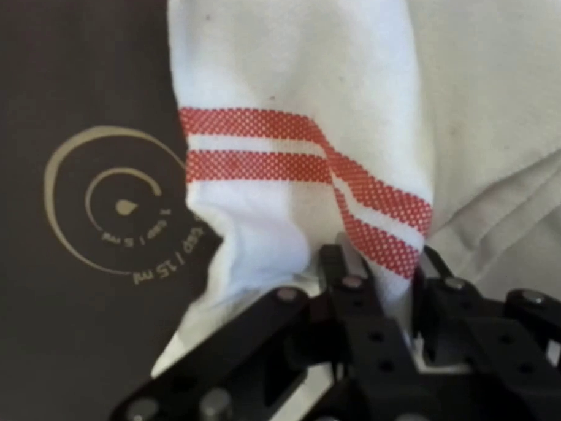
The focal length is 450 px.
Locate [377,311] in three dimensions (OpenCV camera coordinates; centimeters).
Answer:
(2.5, 2.6, 11.3)

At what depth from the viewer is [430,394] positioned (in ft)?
0.253

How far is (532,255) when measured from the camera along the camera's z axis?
165mm

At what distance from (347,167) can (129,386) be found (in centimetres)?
13.7

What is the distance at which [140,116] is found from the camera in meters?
0.162

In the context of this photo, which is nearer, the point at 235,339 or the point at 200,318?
the point at 235,339

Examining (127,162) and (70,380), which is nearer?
(127,162)

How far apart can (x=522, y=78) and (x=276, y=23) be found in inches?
3.24

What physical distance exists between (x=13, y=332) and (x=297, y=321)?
0.453 ft

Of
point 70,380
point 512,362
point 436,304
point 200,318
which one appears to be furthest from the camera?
point 70,380

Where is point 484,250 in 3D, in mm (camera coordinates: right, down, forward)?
(76, 15, 165)

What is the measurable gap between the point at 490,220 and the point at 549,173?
2.4 cm

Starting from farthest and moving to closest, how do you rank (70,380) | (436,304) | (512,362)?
(70,380)
(436,304)
(512,362)

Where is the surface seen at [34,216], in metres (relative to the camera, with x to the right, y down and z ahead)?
(-0.093, 0.002, 0.173)

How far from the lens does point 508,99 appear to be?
0.148 m

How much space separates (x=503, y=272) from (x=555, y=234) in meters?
0.023

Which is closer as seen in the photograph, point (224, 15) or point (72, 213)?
point (224, 15)

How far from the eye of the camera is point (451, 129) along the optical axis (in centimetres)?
15.6

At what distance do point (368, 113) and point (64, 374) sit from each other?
0.167 metres

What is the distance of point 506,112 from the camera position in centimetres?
14.9

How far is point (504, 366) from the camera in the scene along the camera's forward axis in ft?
0.293

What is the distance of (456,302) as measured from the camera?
0.121 meters

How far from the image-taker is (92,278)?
0.599ft
